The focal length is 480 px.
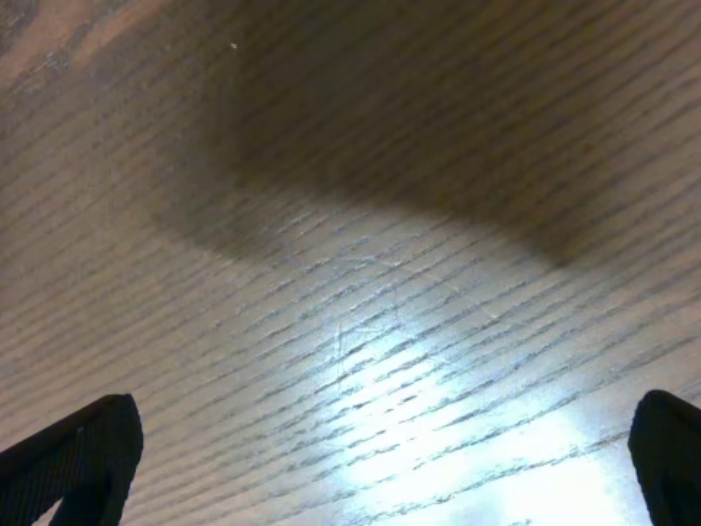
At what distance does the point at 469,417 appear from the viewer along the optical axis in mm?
138

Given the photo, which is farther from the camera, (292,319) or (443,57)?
(292,319)

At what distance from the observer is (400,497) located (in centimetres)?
15.0

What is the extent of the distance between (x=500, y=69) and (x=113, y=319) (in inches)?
5.28

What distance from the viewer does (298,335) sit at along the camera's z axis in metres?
0.14

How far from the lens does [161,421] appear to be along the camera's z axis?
0.522 feet

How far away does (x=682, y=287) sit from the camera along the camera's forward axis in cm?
11.8

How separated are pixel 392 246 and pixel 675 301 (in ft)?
0.25

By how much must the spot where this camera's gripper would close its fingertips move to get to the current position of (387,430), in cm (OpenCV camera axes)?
(0.5, 1.7, 5.0)

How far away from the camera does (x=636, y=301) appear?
0.397 ft

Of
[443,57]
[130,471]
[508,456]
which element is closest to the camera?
[130,471]

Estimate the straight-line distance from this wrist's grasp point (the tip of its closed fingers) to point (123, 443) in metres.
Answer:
0.05

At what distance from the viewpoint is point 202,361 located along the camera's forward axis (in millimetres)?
150

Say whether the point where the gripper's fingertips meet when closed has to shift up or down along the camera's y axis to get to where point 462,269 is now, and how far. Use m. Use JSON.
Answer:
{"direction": "up", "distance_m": 0.033}

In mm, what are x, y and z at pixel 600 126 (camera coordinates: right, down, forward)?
(62, -34, 112)

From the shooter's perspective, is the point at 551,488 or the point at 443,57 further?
the point at 551,488

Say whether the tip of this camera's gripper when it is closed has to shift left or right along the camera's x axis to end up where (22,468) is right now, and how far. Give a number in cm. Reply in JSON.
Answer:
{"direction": "left", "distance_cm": 5.2}

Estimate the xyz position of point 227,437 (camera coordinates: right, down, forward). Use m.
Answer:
(-0.039, 0.056, 0.156)

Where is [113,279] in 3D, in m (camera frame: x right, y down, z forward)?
(-0.072, 0.005, 0.149)

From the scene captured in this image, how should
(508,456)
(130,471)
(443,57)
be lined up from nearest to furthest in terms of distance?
(130,471)
(443,57)
(508,456)

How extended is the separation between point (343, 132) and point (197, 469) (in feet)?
0.39

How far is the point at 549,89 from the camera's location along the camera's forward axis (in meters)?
0.11

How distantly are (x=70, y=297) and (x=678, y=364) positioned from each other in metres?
0.18

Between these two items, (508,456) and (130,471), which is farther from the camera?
(508,456)

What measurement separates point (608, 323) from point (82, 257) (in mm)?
155

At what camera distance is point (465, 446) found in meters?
0.14

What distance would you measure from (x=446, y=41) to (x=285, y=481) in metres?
0.14
